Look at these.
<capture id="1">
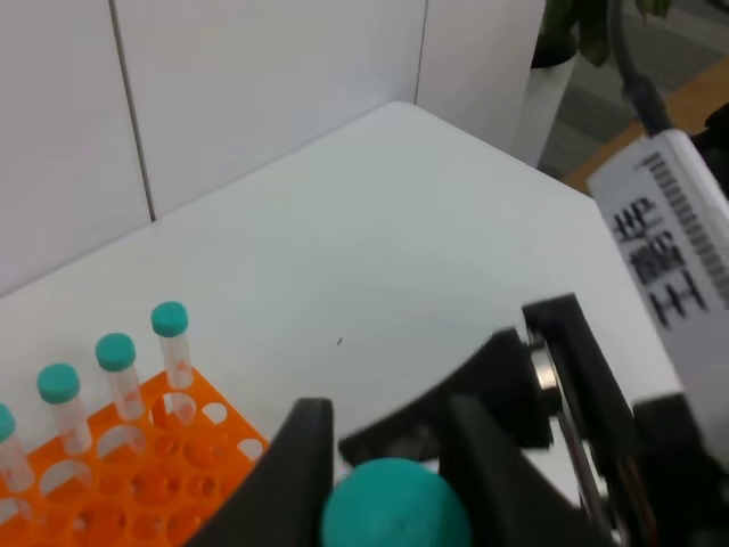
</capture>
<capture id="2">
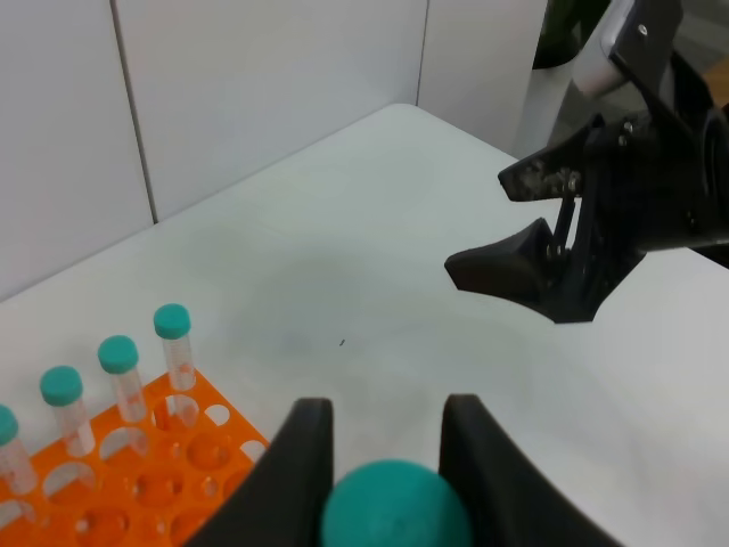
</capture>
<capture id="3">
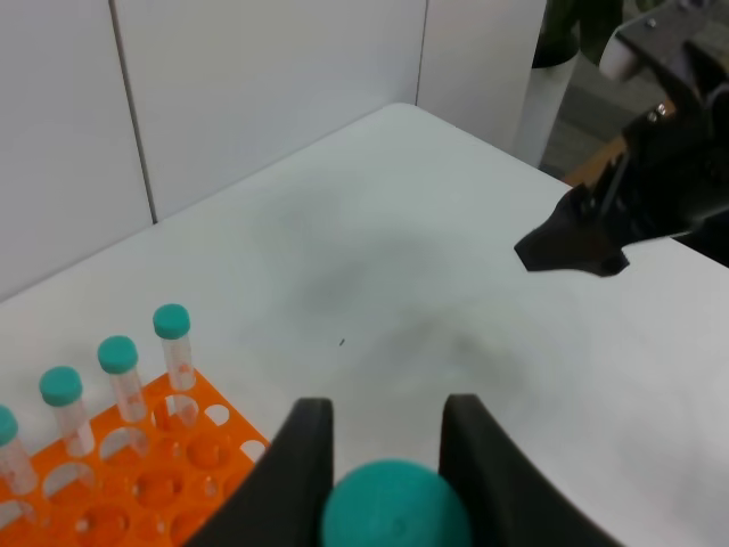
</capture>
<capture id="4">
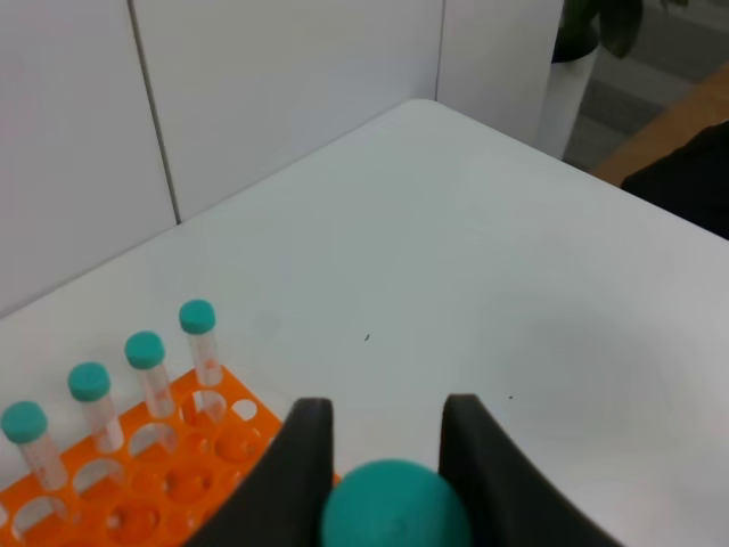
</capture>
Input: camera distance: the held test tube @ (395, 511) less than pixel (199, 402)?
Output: Yes
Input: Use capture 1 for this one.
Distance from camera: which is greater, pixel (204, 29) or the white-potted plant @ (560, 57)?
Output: white-potted plant @ (560, 57)
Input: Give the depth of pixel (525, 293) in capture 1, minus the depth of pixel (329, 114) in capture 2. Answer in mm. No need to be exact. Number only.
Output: -144
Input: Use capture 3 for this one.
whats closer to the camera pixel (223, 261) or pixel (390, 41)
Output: pixel (223, 261)
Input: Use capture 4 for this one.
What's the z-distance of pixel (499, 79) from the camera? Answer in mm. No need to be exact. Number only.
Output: 985
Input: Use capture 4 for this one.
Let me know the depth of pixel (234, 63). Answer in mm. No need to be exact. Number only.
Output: 604
